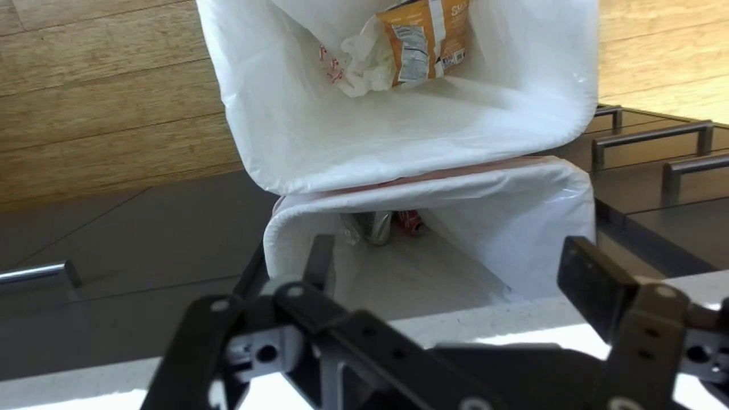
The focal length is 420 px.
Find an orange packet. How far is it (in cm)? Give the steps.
Position in the image: (426, 23)
Edges: (392, 46), (466, 28)
Size in pixels = √((466 − 392)² + (46 − 28)²) = 76 px
Physical size ≈ 12.3 cm
Distance = focal length × physical size ÷ size in pixels = 420 × 12.3 ÷ 76 = 68.0 cm
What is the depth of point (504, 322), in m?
0.283
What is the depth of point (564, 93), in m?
0.456
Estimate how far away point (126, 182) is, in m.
1.141
